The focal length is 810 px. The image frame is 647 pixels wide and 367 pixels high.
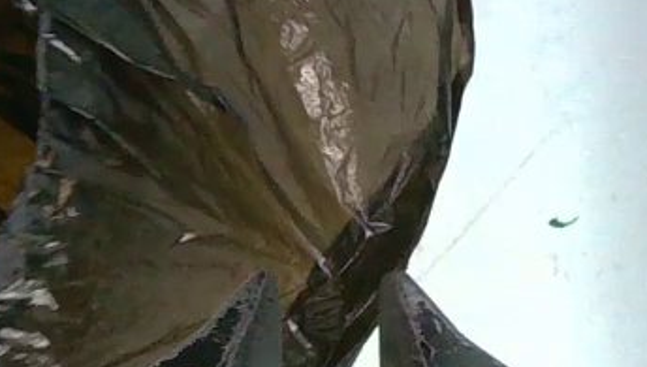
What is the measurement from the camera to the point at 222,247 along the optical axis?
16.7 cm

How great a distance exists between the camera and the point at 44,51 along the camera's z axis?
150 millimetres

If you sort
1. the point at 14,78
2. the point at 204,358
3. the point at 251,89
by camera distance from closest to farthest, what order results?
the point at 204,358 → the point at 251,89 → the point at 14,78

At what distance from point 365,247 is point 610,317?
0.211 metres

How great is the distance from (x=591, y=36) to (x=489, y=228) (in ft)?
0.318

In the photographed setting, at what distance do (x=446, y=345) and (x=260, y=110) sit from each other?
3.00 inches

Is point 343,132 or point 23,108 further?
point 23,108

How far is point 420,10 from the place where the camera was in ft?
0.597

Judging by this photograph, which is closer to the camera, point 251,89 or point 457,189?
point 251,89

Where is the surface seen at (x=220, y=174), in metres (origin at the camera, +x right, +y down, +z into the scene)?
(-0.021, -0.002, 0.164)

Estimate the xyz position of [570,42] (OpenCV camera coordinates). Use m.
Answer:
(0.111, -0.063, 0.364)

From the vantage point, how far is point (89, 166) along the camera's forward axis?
153 millimetres

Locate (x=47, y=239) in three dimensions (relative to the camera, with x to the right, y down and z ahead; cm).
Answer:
(-5.1, 1.0, 15.0)

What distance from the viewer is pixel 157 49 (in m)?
0.157

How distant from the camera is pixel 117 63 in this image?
154mm

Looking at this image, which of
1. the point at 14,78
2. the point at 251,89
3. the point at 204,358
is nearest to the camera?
the point at 204,358

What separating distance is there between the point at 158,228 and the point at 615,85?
0.847 ft

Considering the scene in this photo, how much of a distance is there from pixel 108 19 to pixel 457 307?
0.833 feet

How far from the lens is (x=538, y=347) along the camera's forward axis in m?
0.356

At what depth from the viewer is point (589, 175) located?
1.167 ft

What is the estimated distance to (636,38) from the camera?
355 millimetres
